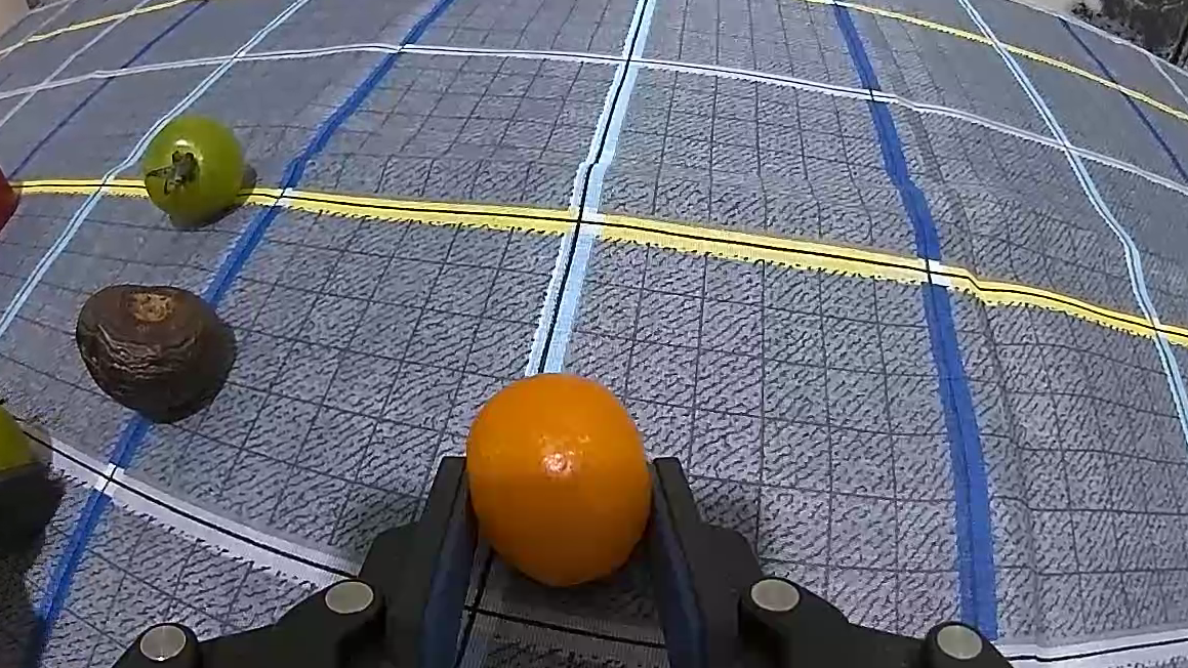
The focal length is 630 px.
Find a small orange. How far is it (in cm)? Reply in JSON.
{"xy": [560, 476], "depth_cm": 10.0}
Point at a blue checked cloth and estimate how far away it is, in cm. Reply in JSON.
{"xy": [768, 154], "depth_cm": 20.2}
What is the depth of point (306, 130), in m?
0.23
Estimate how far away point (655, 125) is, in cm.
21.4
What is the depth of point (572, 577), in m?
0.10
